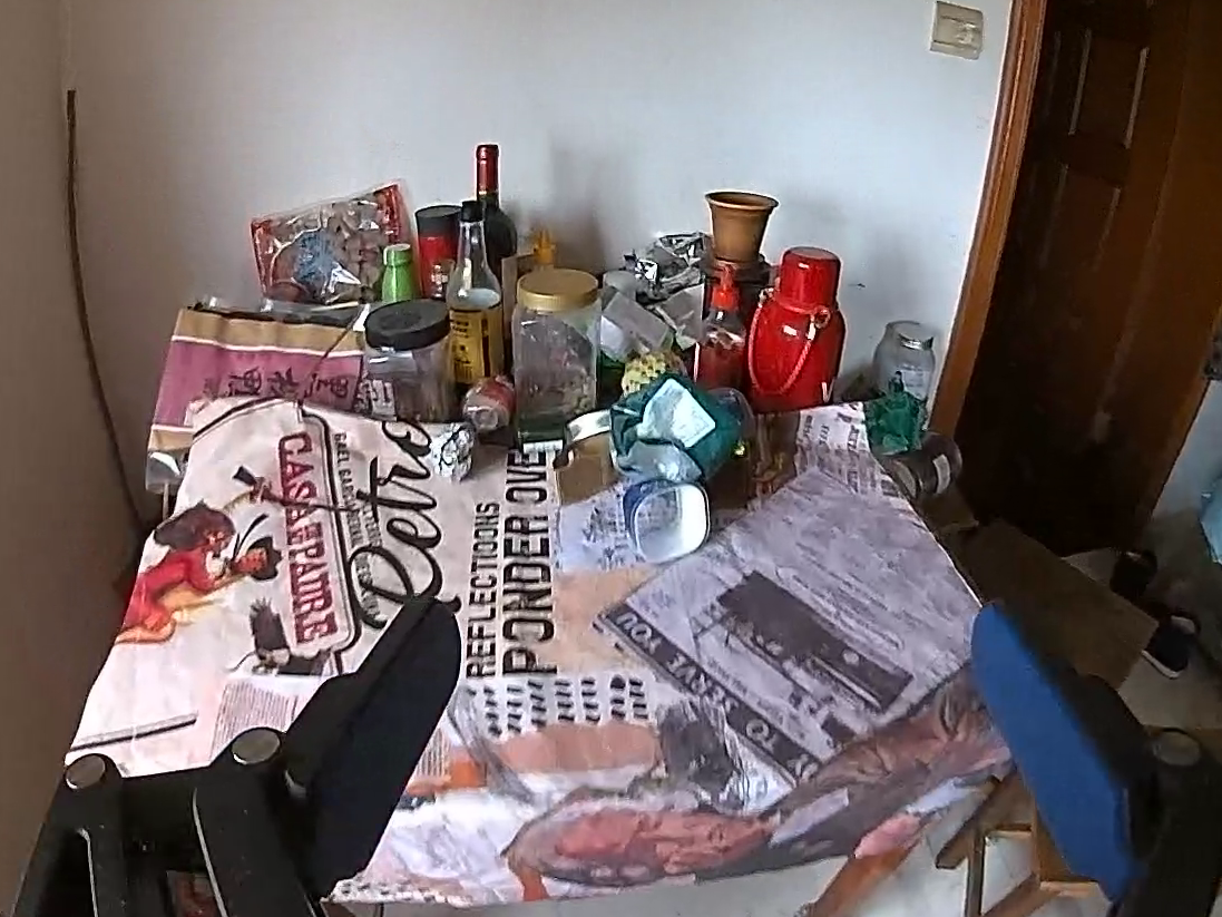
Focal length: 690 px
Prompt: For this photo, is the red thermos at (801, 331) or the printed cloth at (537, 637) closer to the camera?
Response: printed cloth

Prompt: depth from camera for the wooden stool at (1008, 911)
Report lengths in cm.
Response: 61.4

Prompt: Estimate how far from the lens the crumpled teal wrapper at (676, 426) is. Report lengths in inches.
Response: 24.6

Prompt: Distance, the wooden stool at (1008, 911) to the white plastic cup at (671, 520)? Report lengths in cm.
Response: 64.8

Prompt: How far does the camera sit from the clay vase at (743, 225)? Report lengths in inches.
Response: 29.7

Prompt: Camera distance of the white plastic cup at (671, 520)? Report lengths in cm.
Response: 57.9

